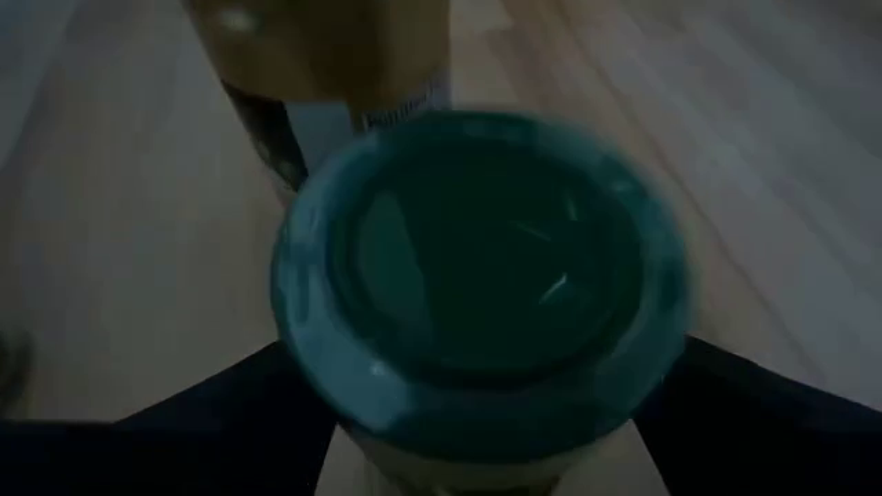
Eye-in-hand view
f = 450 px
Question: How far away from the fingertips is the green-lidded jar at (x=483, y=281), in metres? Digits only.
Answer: 0.049

